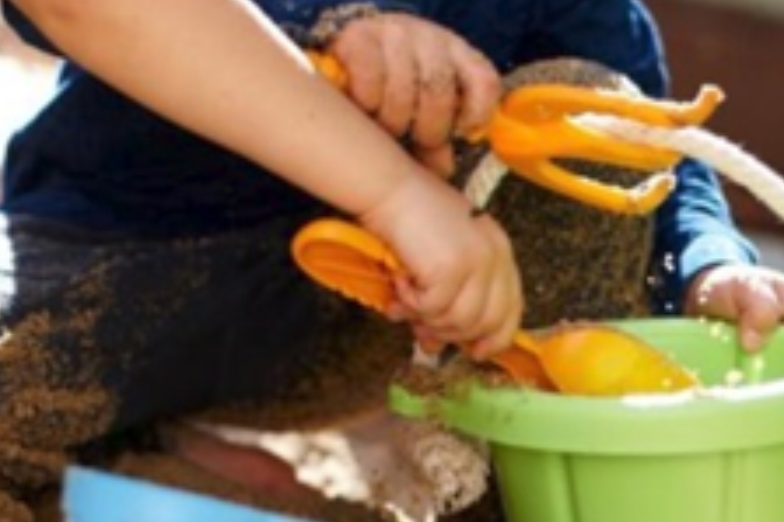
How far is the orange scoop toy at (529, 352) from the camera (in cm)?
227.5
